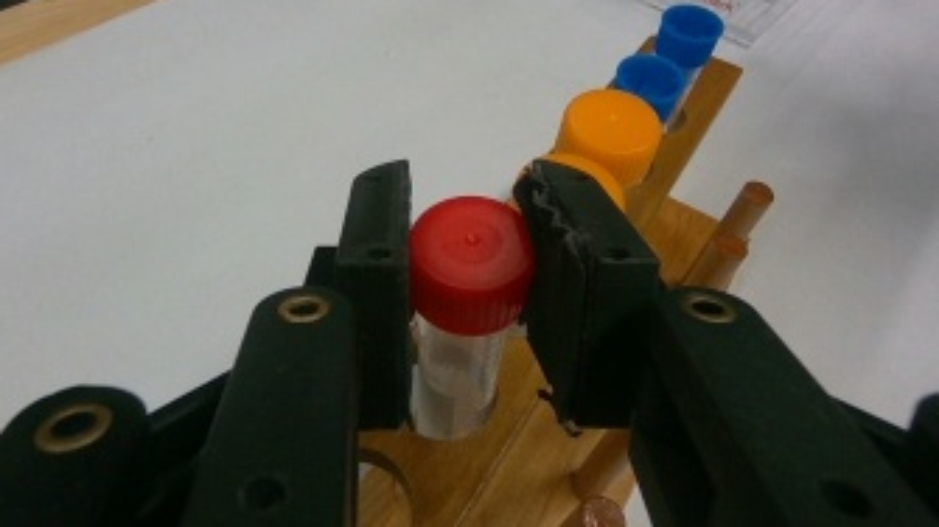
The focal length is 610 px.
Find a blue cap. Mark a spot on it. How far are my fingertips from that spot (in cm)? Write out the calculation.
Where the fingertips would meet: at (463, 234), depth ≈ 11.4 cm
Blue cap: at (690, 23), depth ≈ 16.8 cm
Ahead = object depth - fingertip depth = 16.8 - 11.4 = 5.4 cm
Right of the fingertips ≈ 6.8 cm
Down from the fingertips ≈ -5.5 cm
Total distance = sqrt(ahead^2 + right^2 + down^2) = sqrt(5.4^2 + 6.8^2 + (-5.5)^2) = 10.3 cm
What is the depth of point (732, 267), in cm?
17.6
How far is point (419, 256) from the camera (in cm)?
8.8
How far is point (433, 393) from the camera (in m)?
0.104
